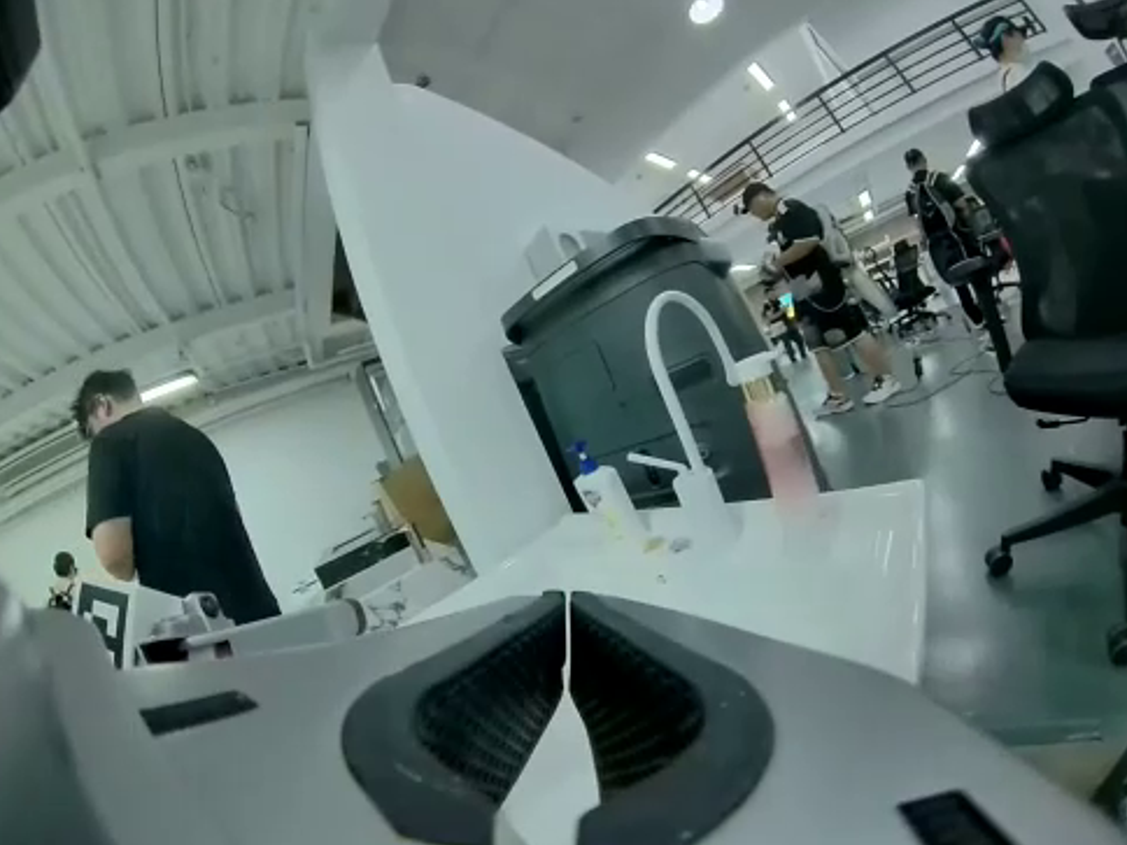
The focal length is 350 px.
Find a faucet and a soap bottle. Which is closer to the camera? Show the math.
Faucet: at (697, 492), depth: about 44.5 cm
Soap bottle: at (599, 487), depth: about 58.2 cm
Depths: 44.5 < 58.2
Answer: faucet
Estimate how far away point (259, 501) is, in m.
2.517
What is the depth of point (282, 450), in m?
2.745
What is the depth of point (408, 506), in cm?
157.7
